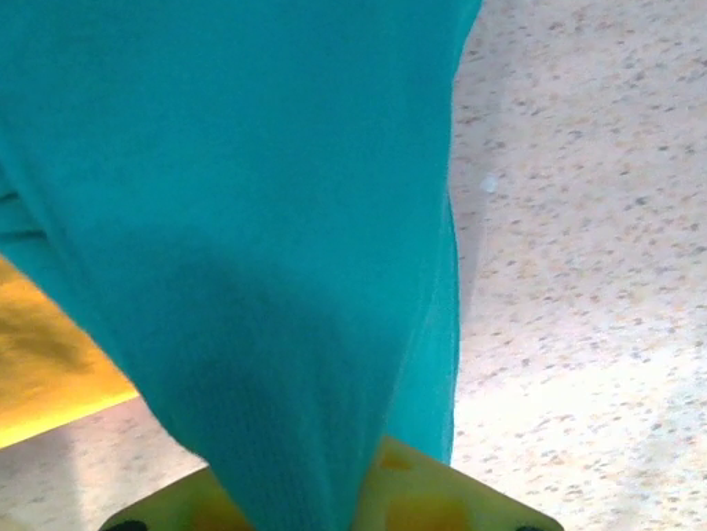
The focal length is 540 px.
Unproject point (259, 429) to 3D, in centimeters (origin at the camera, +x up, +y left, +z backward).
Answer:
(-2.1, 1.2, -6.8)

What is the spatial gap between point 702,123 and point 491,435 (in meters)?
0.185

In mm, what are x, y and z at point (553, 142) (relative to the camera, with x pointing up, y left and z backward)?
(59, -96, -264)

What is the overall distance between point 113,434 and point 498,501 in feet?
0.954

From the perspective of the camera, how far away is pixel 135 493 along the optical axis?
309 mm

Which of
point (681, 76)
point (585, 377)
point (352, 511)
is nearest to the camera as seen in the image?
point (352, 511)

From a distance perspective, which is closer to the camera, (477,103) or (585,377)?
(477,103)

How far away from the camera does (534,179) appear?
0.267 meters

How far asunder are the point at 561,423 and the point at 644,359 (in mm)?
53

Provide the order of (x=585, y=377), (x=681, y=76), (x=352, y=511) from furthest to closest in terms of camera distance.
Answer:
(x=585, y=377), (x=681, y=76), (x=352, y=511)

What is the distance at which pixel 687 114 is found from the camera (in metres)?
0.259

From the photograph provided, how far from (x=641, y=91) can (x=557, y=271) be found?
0.303 feet

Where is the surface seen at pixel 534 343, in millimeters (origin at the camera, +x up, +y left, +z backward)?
(-40, -93, -283)

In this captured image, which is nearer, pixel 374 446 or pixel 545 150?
pixel 374 446

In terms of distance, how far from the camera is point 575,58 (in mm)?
256

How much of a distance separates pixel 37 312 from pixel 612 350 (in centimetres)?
27.7

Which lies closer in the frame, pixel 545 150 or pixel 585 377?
pixel 545 150

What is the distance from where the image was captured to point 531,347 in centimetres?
28.3

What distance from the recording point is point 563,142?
0.865 ft

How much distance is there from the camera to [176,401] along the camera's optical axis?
7.0 cm

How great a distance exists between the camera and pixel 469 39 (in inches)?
10.09

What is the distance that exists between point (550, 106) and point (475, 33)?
5.0 centimetres

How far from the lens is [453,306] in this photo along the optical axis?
0.269 m
